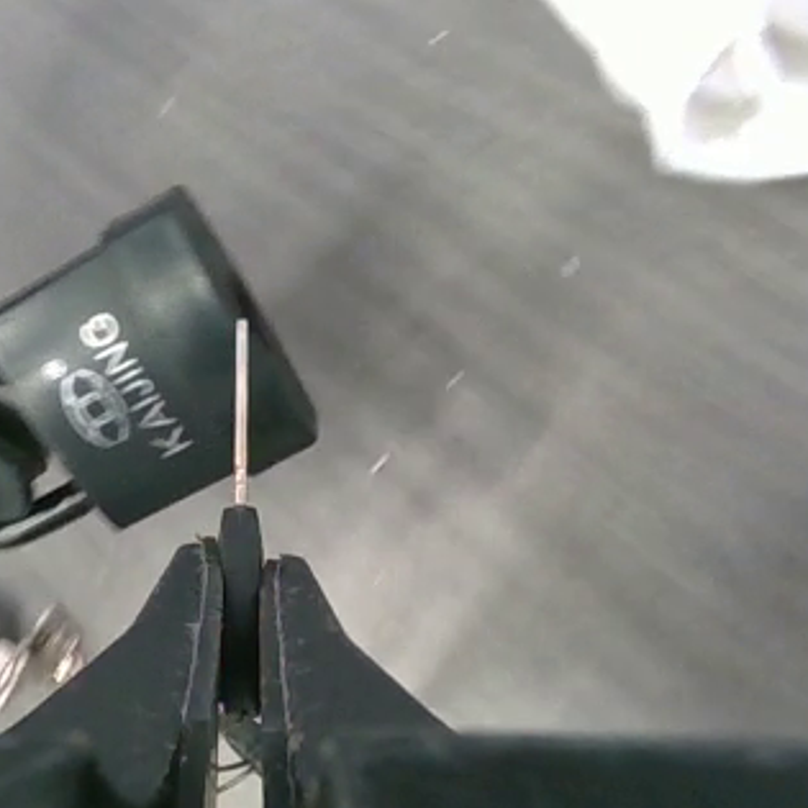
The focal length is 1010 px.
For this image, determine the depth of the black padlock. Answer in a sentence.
The camera sees the black padlock at a depth of 0.188 metres.
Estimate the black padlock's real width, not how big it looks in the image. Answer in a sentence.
The span of the black padlock from edge to edge is 0.048 metres.
